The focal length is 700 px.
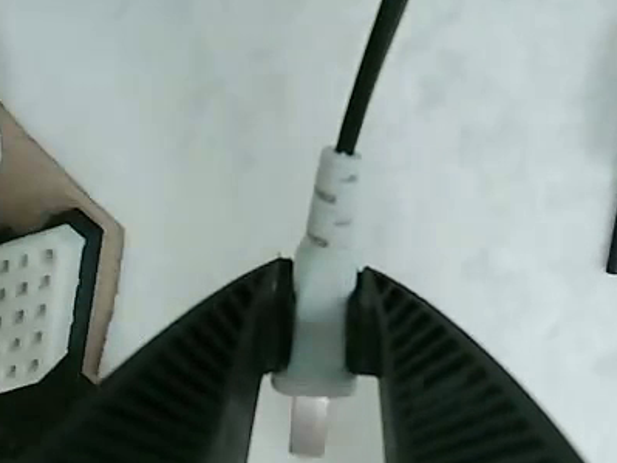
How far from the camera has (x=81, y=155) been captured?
257mm

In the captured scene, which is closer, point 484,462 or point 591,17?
point 484,462

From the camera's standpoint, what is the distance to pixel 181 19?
24.3cm

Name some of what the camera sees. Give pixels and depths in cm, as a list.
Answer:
- white two-prong plug [314, 305]: 13.2 cm

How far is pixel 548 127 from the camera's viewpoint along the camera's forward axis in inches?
9.50

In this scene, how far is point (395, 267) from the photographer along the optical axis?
25.9 cm

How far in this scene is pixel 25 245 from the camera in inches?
9.63

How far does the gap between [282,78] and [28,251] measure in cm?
10.5

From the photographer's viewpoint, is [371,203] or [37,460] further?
[371,203]

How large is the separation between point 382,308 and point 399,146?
135 mm

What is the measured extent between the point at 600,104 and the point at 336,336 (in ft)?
0.51

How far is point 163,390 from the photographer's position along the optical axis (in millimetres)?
100

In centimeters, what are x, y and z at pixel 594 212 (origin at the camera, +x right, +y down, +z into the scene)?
(10.2, -0.7, 24.7)

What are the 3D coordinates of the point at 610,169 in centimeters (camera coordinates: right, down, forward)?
(10.6, -2.2, 24.3)

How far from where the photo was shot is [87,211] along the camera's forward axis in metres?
0.26

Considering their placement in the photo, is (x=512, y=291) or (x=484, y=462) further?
(x=512, y=291)

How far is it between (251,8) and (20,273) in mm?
120

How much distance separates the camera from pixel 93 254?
0.26 metres
